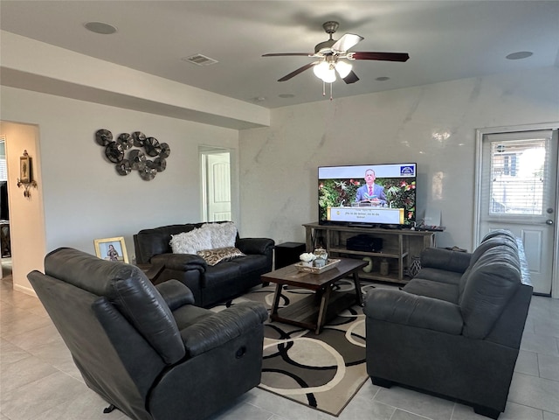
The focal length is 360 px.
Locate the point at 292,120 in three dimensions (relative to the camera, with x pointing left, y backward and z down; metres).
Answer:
(-0.21, -6.07, -1.51)

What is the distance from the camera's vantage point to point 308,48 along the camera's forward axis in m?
3.54

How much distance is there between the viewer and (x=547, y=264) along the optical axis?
4.38 m

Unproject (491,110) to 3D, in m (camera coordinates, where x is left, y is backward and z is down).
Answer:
(-2.66, -4.51, -1.24)

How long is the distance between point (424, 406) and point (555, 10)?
3.03m

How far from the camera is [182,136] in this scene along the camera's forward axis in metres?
5.63

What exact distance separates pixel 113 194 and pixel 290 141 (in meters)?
2.93

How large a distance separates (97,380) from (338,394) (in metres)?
1.48

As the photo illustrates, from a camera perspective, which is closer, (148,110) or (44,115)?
(44,115)

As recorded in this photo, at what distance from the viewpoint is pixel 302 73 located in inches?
171

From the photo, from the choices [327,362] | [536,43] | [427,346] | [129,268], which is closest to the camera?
[129,268]

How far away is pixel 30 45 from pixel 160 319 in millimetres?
3017

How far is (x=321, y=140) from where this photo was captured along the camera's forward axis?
5809 millimetres

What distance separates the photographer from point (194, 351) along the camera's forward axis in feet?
6.20

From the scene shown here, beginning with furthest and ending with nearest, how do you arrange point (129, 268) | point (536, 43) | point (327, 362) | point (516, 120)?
point (516, 120)
point (536, 43)
point (327, 362)
point (129, 268)

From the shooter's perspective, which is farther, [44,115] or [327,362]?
[44,115]

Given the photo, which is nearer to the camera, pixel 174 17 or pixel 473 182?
pixel 174 17

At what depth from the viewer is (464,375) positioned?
6.97ft

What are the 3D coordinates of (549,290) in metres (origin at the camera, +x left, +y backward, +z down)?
(-3.30, -4.39, 0.98)

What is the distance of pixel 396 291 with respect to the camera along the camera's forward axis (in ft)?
8.01

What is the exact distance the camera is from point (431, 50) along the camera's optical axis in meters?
3.61

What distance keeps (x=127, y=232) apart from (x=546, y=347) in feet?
15.7

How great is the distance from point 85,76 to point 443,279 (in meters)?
4.04
